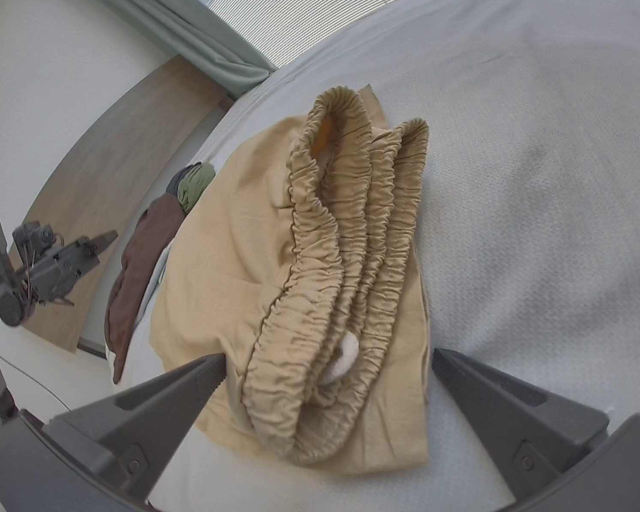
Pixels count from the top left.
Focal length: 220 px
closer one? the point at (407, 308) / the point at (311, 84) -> the point at (407, 308)
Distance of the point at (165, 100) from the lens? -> 831 mm
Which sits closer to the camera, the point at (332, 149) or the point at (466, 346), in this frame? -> the point at (466, 346)
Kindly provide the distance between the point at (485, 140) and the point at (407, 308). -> 95 mm
